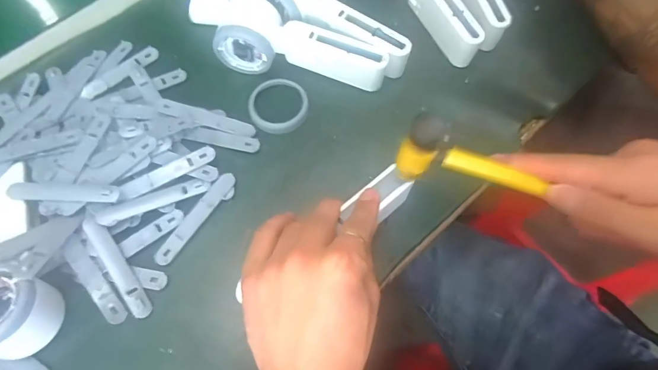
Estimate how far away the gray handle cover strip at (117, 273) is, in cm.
33.3
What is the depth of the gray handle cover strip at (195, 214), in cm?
35.2
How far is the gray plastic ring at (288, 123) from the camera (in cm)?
39.9
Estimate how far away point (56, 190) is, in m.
0.338
